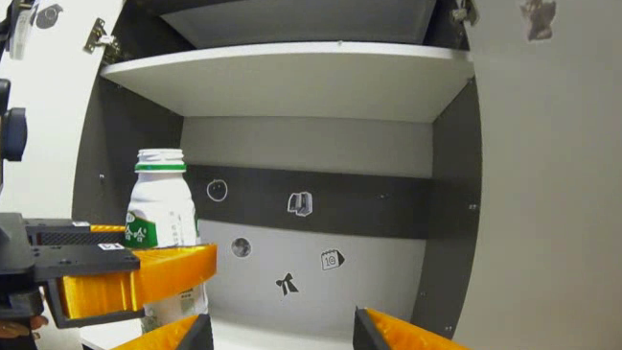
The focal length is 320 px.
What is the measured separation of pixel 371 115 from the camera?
50.4 centimetres

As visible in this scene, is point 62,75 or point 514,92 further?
point 62,75

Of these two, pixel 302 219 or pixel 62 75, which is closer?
pixel 62 75

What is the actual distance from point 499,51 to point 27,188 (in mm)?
489

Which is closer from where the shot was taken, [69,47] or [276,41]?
[69,47]

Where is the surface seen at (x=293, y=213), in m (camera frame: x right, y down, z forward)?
(-0.029, 0.075, 0.522)

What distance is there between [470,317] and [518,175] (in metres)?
0.136

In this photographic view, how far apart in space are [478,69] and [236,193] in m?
0.445

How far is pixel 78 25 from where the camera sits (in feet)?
0.861

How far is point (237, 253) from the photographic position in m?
0.528

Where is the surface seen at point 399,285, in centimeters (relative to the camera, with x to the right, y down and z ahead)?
(15.8, 21.5, 48.7)

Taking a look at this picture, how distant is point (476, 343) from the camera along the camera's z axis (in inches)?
7.03

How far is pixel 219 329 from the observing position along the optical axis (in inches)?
17.75

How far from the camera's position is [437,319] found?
33.4cm

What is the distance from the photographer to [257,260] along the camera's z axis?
0.523 m

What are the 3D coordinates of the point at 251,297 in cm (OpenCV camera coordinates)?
(-10.5, 25.8, 51.7)

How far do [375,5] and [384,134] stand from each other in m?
0.249

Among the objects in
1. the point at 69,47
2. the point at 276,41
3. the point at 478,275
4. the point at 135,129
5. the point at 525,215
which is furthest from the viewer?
the point at 276,41

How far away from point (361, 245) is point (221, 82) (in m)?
0.366

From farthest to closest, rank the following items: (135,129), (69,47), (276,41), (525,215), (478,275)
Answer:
1. (276,41)
2. (135,129)
3. (69,47)
4. (478,275)
5. (525,215)

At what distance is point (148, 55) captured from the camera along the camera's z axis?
16.85 inches

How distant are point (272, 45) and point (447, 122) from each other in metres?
0.277

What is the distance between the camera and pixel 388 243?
49.7 centimetres
